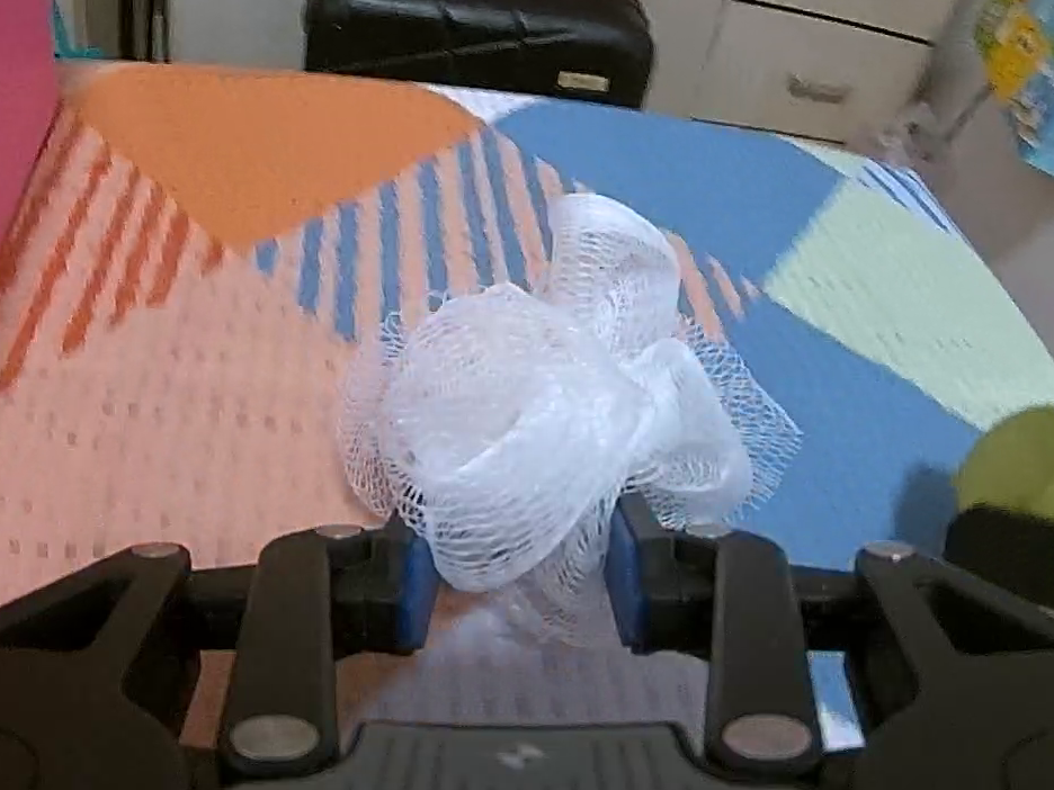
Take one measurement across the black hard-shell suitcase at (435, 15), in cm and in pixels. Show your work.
Actual size: about 34.5 cm
Edge pixels: (305, 1), (652, 41)
Apparent size = sqrt((652 - 305)^2 + (41 - 1)^2) = 349 px
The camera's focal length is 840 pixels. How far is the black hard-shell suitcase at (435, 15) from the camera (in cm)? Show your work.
Distance from the camera = focal length * actual size / apparent size = 840 * 34.5 / 349 = 83.0 cm
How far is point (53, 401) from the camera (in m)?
0.180
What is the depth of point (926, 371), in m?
0.253
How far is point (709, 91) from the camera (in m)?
1.090
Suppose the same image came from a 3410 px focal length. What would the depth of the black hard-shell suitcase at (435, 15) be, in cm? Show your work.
Distance from the camera = focal length * actual size / apparent size = 3410 * 34.5 / 349 = 337.1 cm
